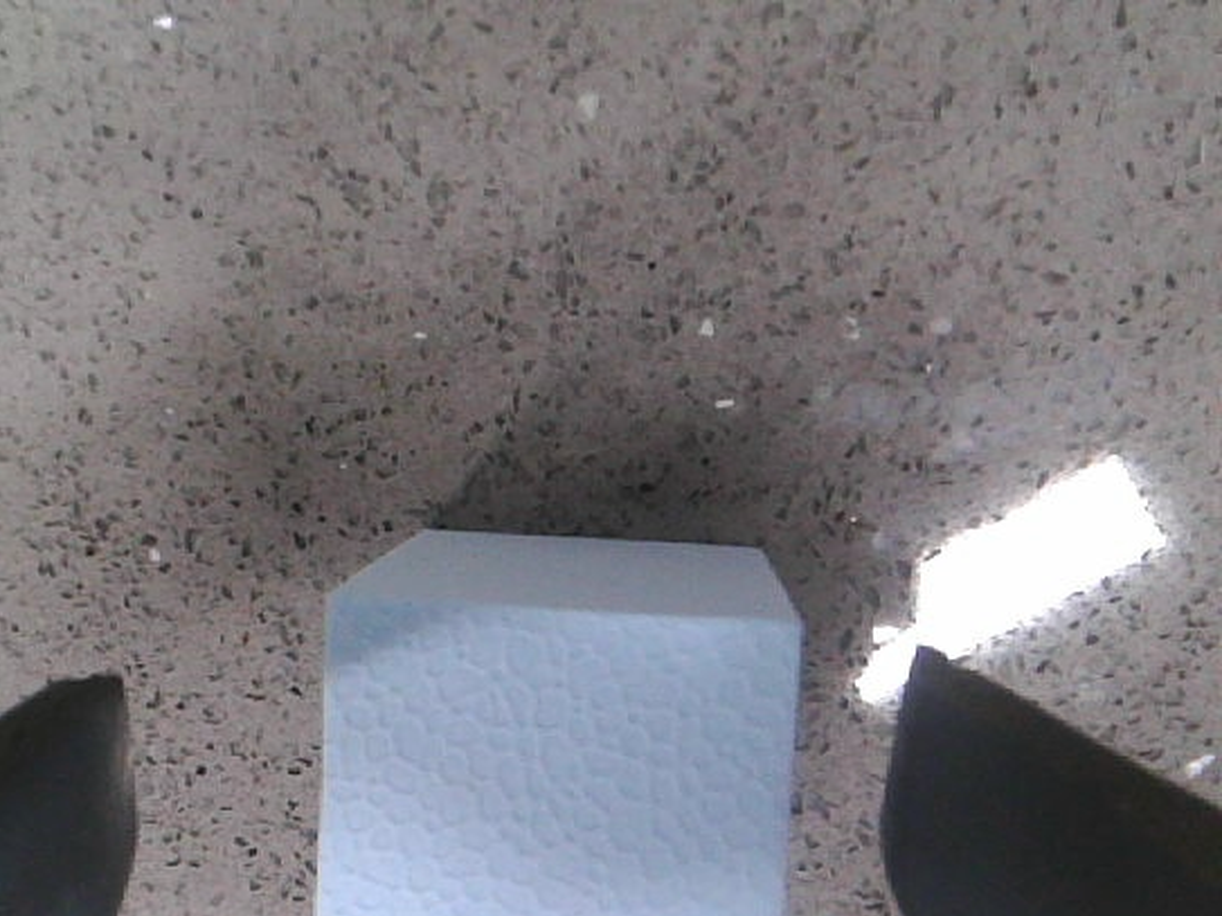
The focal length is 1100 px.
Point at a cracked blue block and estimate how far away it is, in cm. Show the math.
Pixel: (563, 714)
Edges: (324, 795), (785, 819)
Size in pixels = √((785 − 324)² + (819 − 795)²) = 462 px
Real size ≈ 5.7 cm
Depth = focal length × real size ÷ size in pixels = 1100 × 5.7 ÷ 462 = 13.6 cm
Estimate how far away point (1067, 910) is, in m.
0.08
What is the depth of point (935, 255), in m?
0.18
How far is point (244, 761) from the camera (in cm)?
20.8
